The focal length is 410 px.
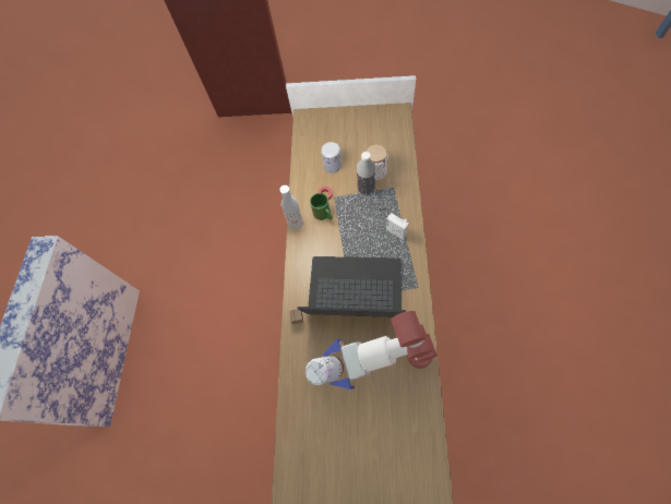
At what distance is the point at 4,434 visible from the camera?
81.61 inches

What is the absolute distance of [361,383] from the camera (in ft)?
4.293

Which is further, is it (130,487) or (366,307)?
(130,487)

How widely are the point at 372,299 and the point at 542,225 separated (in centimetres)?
144.1

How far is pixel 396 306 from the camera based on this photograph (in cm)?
139.5

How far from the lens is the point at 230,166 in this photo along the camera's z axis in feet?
8.824

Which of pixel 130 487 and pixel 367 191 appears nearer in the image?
pixel 367 191

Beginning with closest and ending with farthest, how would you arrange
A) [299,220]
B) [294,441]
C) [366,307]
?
1. [294,441]
2. [366,307]
3. [299,220]

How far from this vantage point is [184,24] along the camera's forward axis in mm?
2246

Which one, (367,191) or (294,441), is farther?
(367,191)

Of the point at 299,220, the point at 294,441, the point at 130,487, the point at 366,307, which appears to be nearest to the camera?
the point at 294,441

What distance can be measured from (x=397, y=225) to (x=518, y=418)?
1186 millimetres

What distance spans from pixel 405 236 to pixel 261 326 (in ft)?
3.478

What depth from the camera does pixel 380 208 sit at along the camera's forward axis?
5.129ft

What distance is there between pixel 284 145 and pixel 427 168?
37.33 inches

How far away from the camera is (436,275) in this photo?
2.256 m

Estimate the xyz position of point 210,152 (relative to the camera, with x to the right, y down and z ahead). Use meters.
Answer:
(-0.840, -0.669, 2.754)

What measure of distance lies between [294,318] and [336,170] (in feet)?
2.067

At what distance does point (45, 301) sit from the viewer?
1.659 metres

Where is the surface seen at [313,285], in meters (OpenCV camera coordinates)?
(-0.077, 0.118, 1.451)

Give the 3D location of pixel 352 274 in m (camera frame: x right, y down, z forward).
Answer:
(0.062, 0.080, 1.457)

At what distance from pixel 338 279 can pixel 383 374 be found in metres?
0.355

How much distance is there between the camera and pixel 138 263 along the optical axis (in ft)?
7.983
